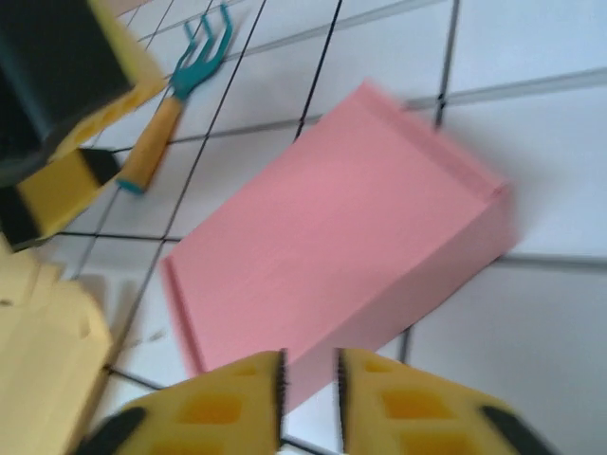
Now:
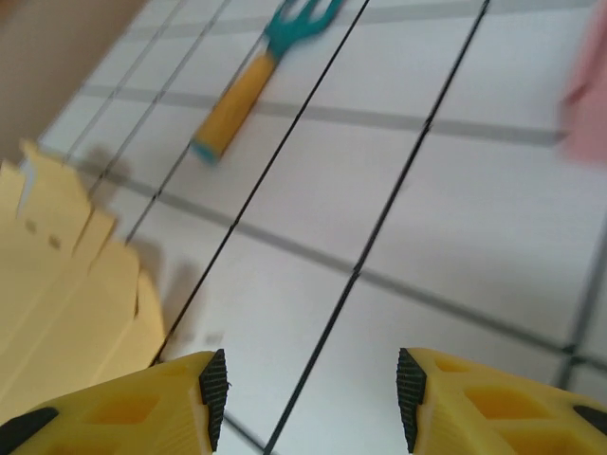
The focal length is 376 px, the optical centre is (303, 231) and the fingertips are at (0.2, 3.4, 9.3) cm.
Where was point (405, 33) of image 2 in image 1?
[280, 56]
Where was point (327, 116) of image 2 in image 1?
[229, 131]
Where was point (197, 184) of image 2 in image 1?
[129, 215]
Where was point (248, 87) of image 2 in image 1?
[160, 126]
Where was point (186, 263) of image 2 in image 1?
[126, 282]
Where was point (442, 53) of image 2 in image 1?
[307, 65]
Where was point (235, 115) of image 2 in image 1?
[152, 151]
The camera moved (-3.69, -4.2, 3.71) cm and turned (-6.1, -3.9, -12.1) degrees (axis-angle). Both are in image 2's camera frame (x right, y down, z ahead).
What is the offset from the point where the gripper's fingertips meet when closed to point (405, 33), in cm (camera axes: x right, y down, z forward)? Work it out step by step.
In image 1: (280, 56)
Lens distortion: small
Without the rotation = (280, 56) rotated by (6.1, 3.9, 12.1) degrees = (349, 6)
Shift in x = 349 - 405 = -56 px
Pixels from centre = 349 - 303 = 46 px
Depth = (focal length · move right - pixels from centre · move ahead) / shift = (376 · (-3.69) - 46 · 3.71) / (-56) = (-1387.44 - 170.66) / (-56) = -1558.1 / (-56) = 27.8 cm
Right of the camera ≈ 7.7 cm
Down from the camera ≈ -14.7 cm
From the fingertips = (right, down, depth) - fingertips = (7.7, -14.7, 27.8) - (0.2, 3.4, 9.3) = (7.5, -18.1, 18.5) cm
Between the fingers? no
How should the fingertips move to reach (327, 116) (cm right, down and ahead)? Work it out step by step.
In image 1: (229, 131)
Lens distortion: small
Without the rotation = (229, 131) rotated by (6.1, 3.9, 12.1) degrees = (280, 77)
Shift in x = 280 - 327 = -47 px
Pixels from centre = 280 - 303 = -23 px
Depth = (focal length · move right - pixels from centre · move ahead) / shift = (376 · (-3.69) - (-23) · 3.71) / (-47) = (-1387.44 - (-85.33)) / (-47) = -1302.11 / (-47) = 27.7 cm
Right of the camera = (x - centre x) · depth / focal length = (327 - 303) · 27.7 / 376 = 1.8 cm
Down from the camera = (y - centre y) · depth / focal length = (116 - 231) · 27.7 / 376 = -8.5 cm
From the fingertips = (right, down, depth) - fingertips = (1.8, -8.5, 27.7) - (0.2, 3.4, 9.3) = (1.6, -11.9, 18.4) cm
Between the fingers? no
